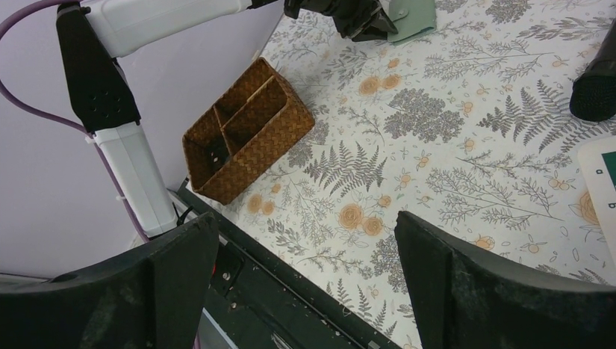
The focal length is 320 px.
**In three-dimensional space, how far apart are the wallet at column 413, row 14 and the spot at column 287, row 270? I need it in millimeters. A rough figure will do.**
488mm

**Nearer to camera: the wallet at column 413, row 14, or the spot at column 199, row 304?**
the spot at column 199, row 304

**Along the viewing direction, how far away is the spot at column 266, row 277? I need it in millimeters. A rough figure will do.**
535mm

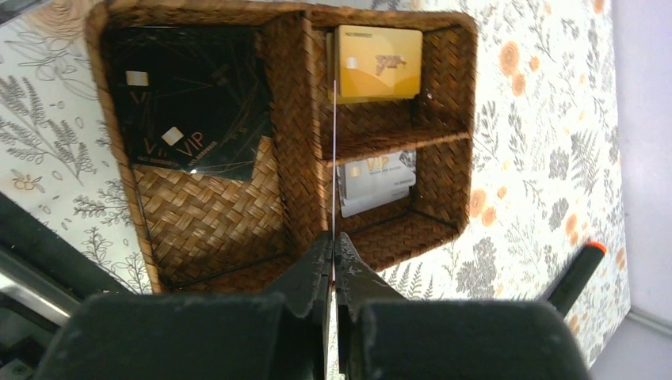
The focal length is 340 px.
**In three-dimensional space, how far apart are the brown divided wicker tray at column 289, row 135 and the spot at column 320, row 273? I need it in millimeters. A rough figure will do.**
170mm

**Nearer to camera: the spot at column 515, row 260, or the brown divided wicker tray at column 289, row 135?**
the brown divided wicker tray at column 289, row 135

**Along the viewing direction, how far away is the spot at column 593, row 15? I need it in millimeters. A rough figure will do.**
485mm

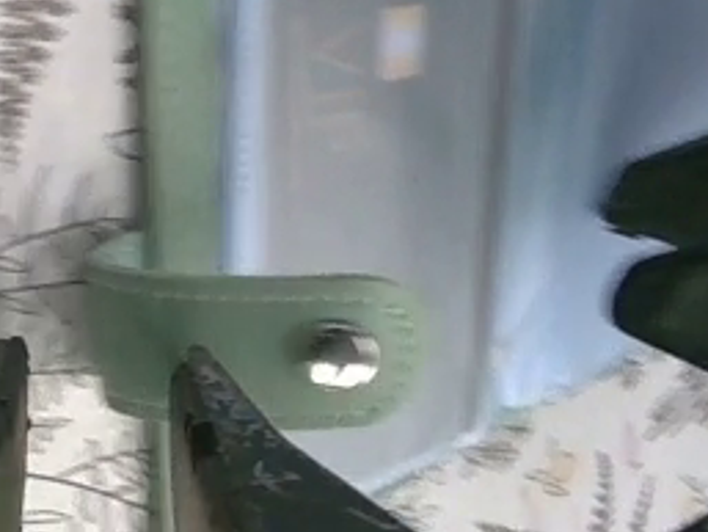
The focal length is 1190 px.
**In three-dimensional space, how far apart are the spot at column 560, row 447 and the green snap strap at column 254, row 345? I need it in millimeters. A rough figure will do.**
132mm

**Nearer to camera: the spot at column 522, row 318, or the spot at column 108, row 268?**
the spot at column 108, row 268

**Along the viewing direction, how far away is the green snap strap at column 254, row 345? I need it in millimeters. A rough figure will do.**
158mm

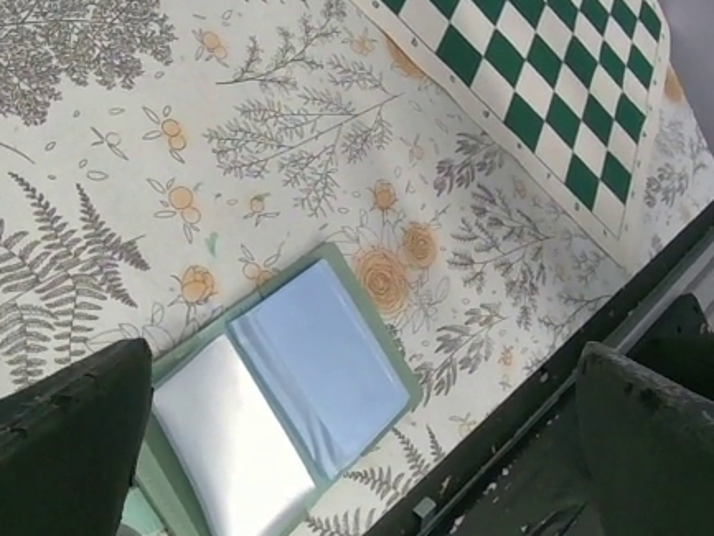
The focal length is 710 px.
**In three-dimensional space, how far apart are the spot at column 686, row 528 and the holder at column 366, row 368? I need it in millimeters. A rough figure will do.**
292mm

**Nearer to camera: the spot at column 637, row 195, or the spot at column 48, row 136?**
the spot at column 48, row 136

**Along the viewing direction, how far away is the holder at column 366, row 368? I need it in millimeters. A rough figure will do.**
382mm

